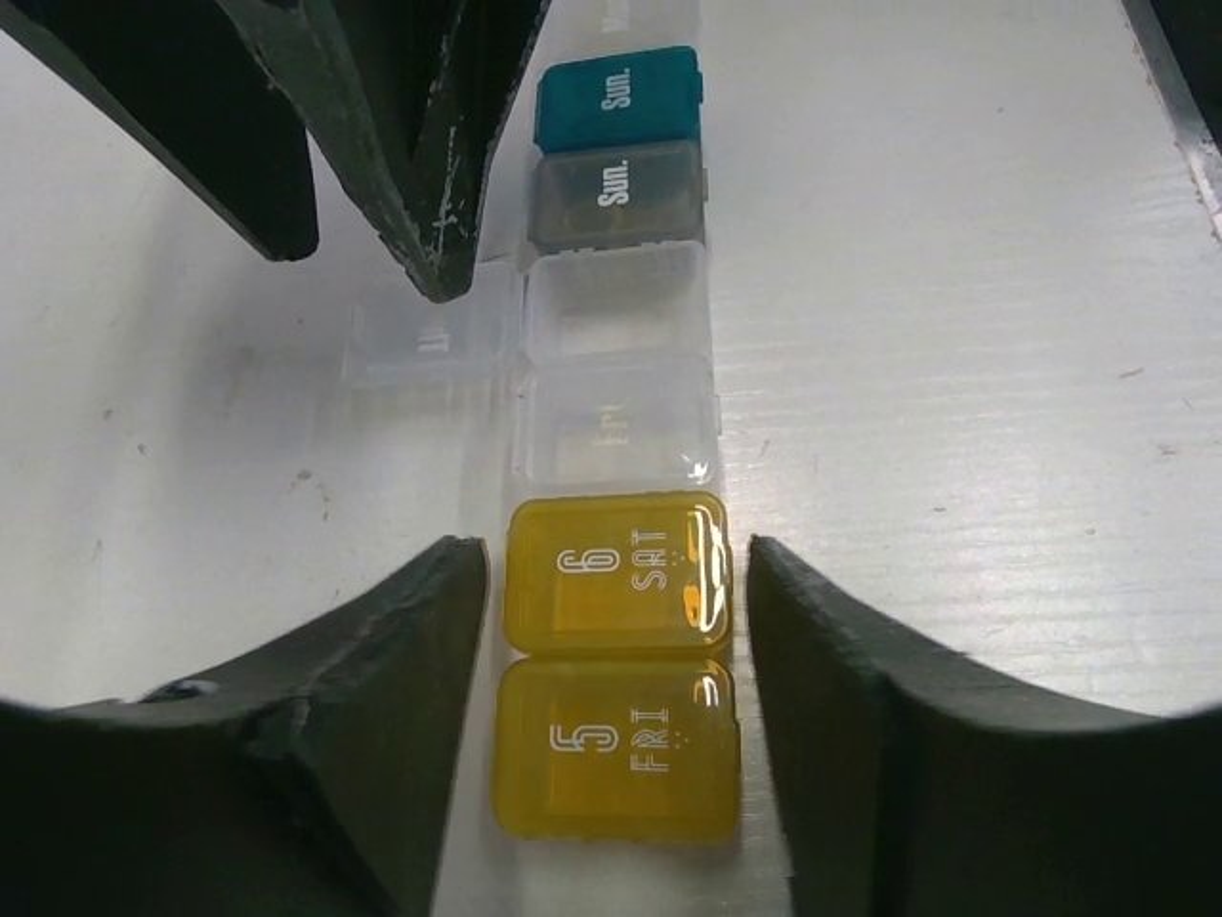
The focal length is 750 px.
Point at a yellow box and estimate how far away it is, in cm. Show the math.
Location: (617, 749)
Edges: (497, 750), (737, 750)
Apparent size = 737 - 497 = 240 px
True size ~ 4.0 cm
Depth = focal length * true size / apparent size = 750 * 4.0 / 240 = 12.5 cm
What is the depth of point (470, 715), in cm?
15.1
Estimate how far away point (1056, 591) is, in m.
0.142
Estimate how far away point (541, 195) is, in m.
0.171
